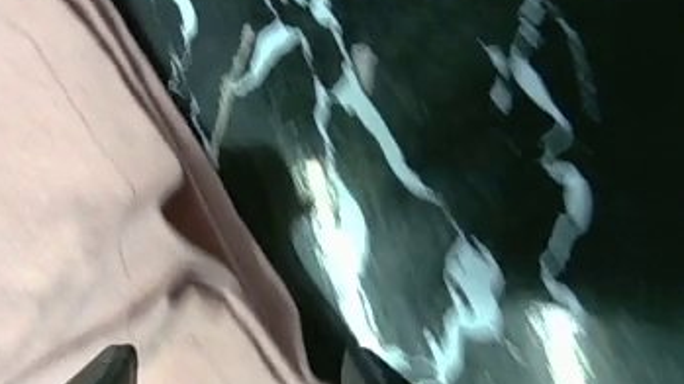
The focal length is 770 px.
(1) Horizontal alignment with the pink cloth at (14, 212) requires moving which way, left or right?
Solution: left
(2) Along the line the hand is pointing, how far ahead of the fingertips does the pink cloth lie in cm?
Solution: 7.6 centimetres
